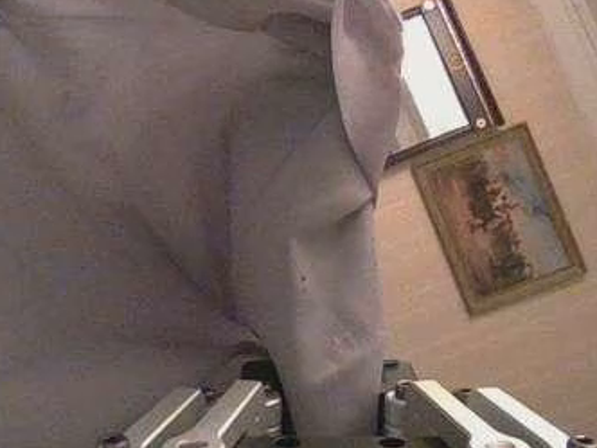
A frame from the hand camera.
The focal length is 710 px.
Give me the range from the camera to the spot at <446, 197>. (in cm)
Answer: I'd say 361.8 centimeters.
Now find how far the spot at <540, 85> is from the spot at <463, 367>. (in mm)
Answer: It's about 1501 millimeters.
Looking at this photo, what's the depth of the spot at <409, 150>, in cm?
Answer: 355.2 centimeters or so.
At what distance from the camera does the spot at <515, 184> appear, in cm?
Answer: I'd estimate 359.9 centimeters.
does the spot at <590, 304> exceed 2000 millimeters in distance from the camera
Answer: Yes
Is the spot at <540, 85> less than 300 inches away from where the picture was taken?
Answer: Yes
